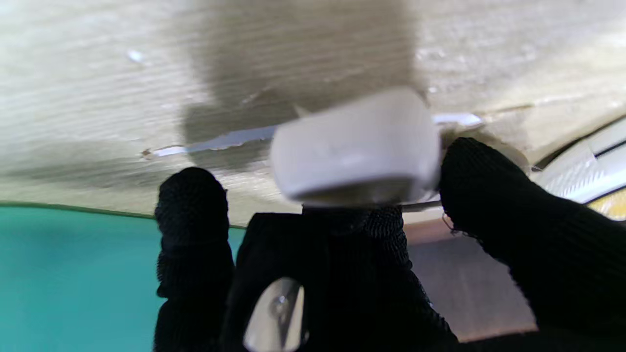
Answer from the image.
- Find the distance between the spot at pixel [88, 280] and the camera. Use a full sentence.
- The camera is separated from the spot at pixel [88, 280] by 4.6 in.
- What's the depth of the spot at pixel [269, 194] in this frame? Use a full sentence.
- The camera sees the spot at pixel [269, 194] at a depth of 6.1 in.
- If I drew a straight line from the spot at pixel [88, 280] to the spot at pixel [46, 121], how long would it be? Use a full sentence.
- Going straight from the spot at pixel [88, 280] to the spot at pixel [46, 121] covers 3.4 in.
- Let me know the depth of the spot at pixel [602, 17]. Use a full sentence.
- The camera's distance to the spot at pixel [602, 17] comes out to 2.5 in.
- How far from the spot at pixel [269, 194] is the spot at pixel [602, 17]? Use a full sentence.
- Between the spot at pixel [602, 17] and the spot at pixel [269, 194], the distance is 5.7 in.
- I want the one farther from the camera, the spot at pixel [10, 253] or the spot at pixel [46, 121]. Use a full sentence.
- For the spot at pixel [10, 253] versus the spot at pixel [46, 121], the deeper object is the spot at pixel [10, 253].
